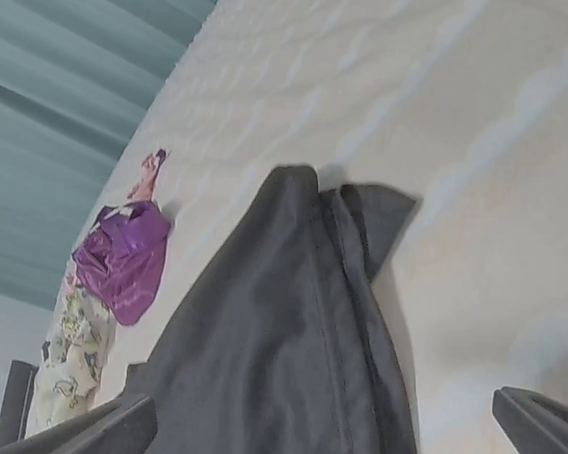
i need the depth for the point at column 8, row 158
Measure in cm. approximately 168.8 cm
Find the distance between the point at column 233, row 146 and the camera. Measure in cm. approximately 38.0 cm
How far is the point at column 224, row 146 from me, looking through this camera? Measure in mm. approximately 404 mm
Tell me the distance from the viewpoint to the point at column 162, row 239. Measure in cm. approximately 44.3 cm
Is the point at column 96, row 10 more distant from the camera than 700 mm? yes
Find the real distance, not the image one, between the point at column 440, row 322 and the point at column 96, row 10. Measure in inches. approximately 67.1 in
